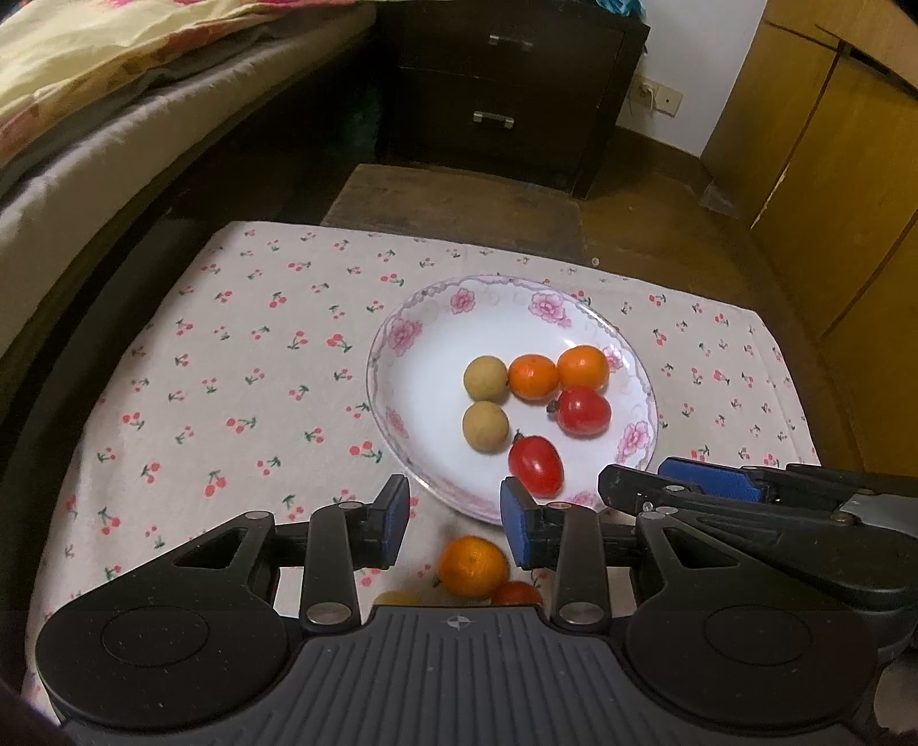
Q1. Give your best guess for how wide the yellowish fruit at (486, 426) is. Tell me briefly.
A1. 2.7 cm wide.

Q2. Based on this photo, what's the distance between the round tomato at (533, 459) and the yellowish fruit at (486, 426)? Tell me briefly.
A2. It's about 3.4 cm.

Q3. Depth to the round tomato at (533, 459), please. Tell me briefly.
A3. Somewhere near 22.7 cm.

